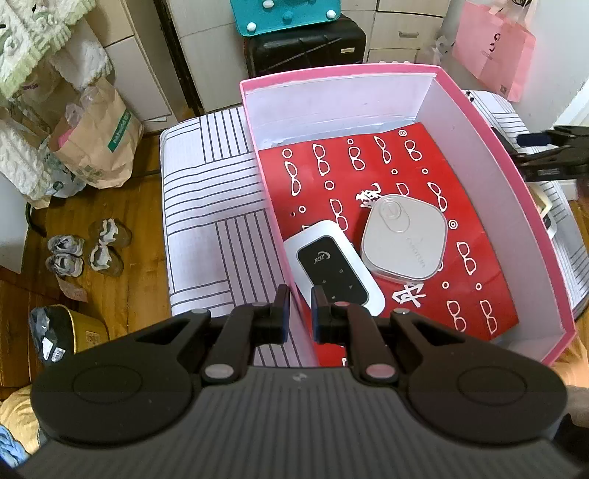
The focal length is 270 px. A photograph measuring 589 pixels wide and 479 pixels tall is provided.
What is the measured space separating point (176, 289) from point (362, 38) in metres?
0.839

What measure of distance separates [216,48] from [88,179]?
67.0 cm

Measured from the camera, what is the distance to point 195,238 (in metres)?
0.264

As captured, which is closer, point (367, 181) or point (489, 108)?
point (367, 181)

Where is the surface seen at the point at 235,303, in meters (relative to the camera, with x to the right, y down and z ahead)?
(-0.057, 0.069, 0.240)

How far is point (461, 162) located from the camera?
0.249 metres

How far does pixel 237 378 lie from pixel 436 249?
0.701 ft

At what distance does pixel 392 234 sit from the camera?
229 millimetres

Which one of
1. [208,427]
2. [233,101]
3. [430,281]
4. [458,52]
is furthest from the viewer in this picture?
[233,101]

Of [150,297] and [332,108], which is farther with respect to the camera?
[150,297]

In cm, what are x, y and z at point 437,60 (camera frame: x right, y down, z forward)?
(60.5, -72.3, 91.7)

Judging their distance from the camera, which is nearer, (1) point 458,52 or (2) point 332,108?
(2) point 332,108

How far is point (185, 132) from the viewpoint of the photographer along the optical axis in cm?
32.0

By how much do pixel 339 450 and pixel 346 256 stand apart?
206 millimetres

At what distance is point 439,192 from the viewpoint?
26.2 cm

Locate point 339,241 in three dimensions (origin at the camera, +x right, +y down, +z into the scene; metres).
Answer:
(0.038, 0.012, 0.245)

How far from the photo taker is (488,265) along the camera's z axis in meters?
0.225

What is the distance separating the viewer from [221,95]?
3.305ft

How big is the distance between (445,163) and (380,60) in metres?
1.032

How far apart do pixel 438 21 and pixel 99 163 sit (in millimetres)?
1474

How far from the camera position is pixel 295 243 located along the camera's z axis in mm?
245

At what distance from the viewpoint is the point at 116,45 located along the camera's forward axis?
0.692m

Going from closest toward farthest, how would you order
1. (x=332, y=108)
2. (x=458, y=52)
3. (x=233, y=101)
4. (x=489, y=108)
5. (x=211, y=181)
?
(x=332, y=108) → (x=211, y=181) → (x=489, y=108) → (x=458, y=52) → (x=233, y=101)
